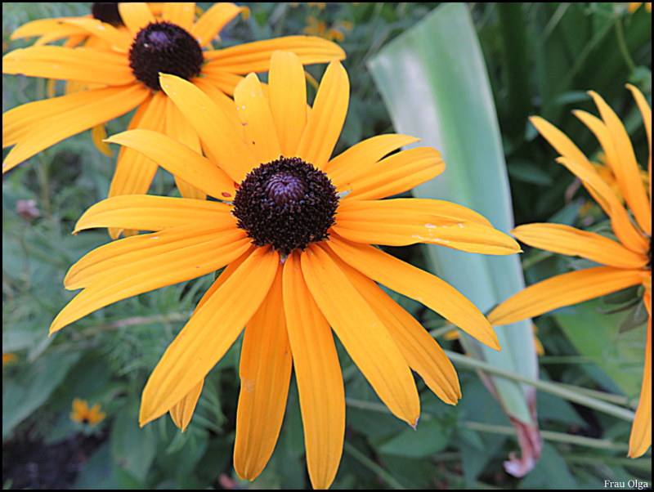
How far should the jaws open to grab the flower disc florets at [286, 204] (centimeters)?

1.9cm

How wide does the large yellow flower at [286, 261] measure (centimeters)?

7.8cm

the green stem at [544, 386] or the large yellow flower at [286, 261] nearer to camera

The large yellow flower

